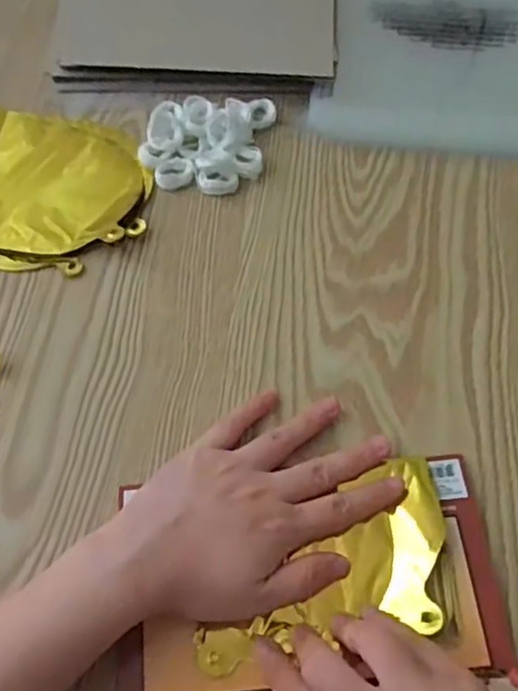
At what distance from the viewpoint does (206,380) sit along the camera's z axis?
38.4 centimetres

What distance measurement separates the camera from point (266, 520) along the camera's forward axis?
31.5cm

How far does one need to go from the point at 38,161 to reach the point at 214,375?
212 mm

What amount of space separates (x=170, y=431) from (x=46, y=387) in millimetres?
81

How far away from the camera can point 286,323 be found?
40.5 cm

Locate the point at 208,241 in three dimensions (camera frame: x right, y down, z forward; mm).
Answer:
(-34, -69, 435)

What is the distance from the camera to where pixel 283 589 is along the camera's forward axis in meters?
0.305

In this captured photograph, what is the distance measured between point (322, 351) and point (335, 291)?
4.7 centimetres

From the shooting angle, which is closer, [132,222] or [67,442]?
[67,442]

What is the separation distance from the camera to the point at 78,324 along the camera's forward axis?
15.82 inches

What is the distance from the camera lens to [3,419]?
0.369 metres

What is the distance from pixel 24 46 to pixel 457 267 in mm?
380

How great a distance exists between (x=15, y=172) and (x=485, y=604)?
0.405 m

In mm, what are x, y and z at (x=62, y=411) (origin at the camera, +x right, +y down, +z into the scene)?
(-115, 39, 372)

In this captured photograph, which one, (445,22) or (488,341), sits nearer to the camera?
(488,341)

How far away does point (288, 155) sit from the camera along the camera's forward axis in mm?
474

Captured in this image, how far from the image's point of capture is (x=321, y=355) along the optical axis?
391mm

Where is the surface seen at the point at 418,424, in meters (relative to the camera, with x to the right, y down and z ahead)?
(0.092, 0.046, 0.373)

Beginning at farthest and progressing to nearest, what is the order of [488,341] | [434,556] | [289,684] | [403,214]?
1. [403,214]
2. [488,341]
3. [434,556]
4. [289,684]

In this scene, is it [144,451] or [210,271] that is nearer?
[144,451]

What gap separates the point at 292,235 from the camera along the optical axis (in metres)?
0.440

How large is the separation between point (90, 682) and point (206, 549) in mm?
89

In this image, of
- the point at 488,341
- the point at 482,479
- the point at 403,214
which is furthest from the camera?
the point at 403,214
